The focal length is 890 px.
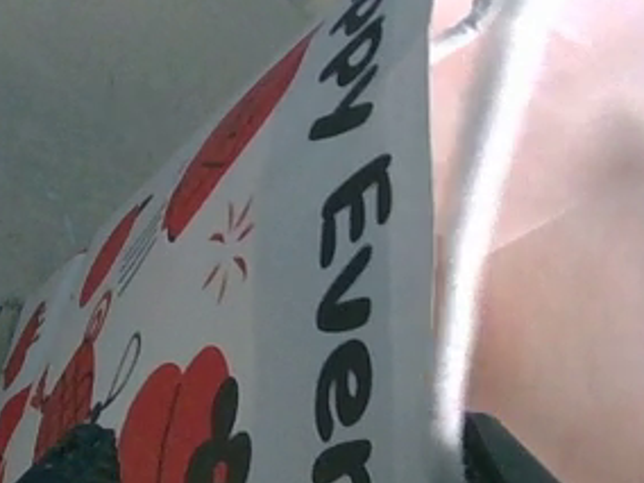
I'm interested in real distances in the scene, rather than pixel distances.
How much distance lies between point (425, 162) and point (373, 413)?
0.114 feet

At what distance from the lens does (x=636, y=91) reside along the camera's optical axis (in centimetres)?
23.1

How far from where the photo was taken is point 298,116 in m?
0.163

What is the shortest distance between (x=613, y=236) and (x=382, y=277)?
15.3 cm

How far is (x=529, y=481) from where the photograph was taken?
78 millimetres

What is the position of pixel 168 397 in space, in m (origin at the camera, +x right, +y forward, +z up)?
(-0.027, 0.159, -0.027)

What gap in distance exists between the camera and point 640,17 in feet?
0.687

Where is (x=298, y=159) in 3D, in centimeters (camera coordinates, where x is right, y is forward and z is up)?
(-0.4, 15.4, 1.4)

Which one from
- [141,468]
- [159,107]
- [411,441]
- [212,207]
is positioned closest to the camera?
[411,441]

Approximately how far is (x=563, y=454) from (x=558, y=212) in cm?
6.9

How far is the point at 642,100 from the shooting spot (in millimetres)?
233

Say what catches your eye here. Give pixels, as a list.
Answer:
- white cord handle [524, 66]

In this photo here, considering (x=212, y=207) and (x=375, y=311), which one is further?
(x=212, y=207)

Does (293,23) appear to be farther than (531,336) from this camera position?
Yes

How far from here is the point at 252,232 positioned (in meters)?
0.157

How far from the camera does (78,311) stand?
248 mm

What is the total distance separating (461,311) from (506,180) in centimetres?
16.3

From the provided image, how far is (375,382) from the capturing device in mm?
111
